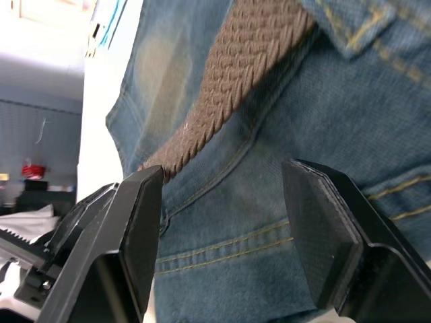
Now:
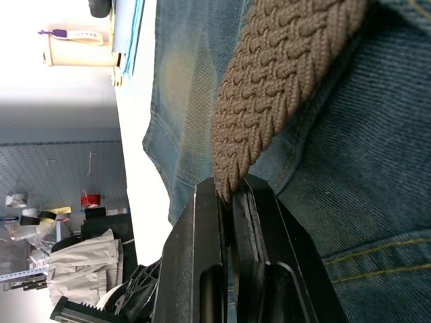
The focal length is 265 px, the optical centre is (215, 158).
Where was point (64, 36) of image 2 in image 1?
out of view
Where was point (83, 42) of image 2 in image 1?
[61, 2]
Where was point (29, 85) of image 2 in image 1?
out of view
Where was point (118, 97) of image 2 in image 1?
[87, 68]
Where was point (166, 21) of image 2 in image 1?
[154, 5]
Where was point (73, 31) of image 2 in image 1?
out of view
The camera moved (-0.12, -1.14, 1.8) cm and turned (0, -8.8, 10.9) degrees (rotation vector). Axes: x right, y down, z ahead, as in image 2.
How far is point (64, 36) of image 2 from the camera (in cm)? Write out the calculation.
Same point in image 1: out of view, so can't triangulate
Estimated depth ~ 66.2 cm
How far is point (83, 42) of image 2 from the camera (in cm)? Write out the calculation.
Same point in image 1: (61, 2)
Lens distortion: small
With the camera's turn undone = (61, 2) rotated by (0, 8.8, -10.9) degrees = (87, 40)
Shift in x = 87 - 83 = 4 px, too small to triangulate
Estimated depth ~ 68.5 cm
